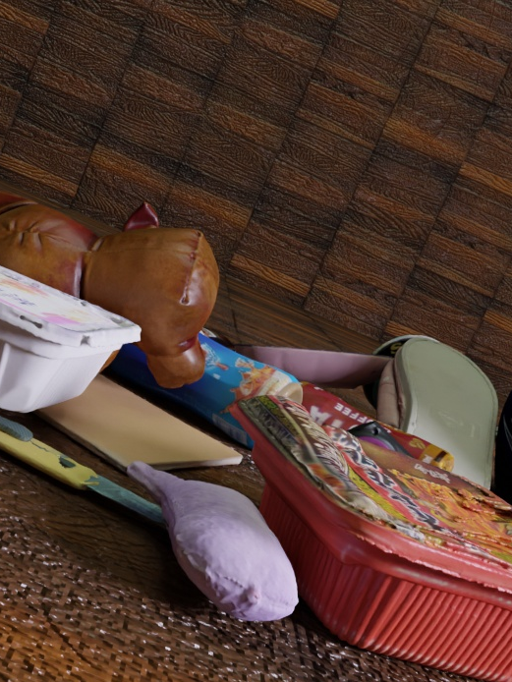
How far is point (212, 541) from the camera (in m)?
0.387
